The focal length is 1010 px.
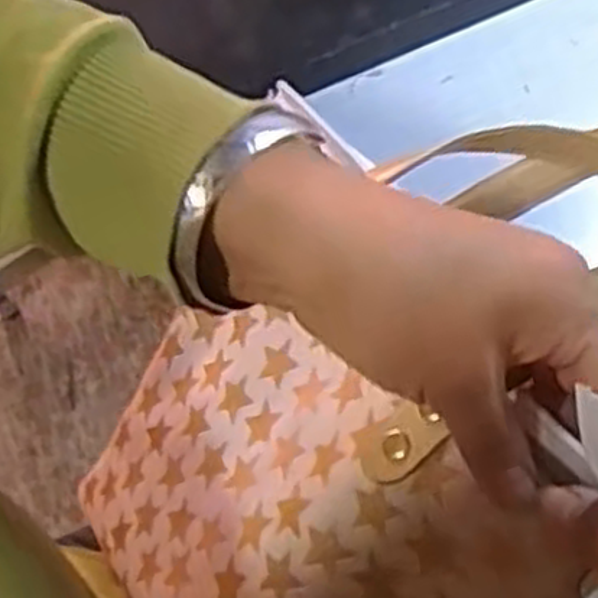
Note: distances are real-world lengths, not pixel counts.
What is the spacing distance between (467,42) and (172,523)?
0.317 m

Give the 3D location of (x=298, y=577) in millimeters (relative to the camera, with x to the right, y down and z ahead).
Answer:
(-1, 96, 346)

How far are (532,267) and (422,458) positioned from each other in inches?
3.16

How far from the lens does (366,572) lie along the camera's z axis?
0.330 m

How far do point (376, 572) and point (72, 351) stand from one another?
1.112 metres

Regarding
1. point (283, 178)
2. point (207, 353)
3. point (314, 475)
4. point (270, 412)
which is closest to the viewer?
point (283, 178)

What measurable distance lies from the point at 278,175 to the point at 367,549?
5.22 inches

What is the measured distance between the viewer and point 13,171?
0.301m

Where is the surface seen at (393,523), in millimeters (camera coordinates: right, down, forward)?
(30, 73, 322)

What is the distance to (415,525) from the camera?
318 mm

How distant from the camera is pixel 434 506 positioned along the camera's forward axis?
1.027 ft

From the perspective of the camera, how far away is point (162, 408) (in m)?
0.455

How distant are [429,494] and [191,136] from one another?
0.425 ft

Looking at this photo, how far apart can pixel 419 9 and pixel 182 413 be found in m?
0.255

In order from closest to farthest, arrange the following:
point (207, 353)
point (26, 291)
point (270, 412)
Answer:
point (270, 412)
point (207, 353)
point (26, 291)

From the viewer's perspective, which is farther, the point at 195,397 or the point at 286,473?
the point at 195,397

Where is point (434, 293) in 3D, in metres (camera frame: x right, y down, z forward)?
(0.035, -0.001, 0.260)

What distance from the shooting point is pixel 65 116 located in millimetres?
288

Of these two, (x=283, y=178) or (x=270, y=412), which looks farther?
(x=270, y=412)

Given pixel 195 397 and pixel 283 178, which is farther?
pixel 195 397

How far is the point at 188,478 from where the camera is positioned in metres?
0.415

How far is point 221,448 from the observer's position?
0.407m

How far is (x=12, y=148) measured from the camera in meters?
0.296
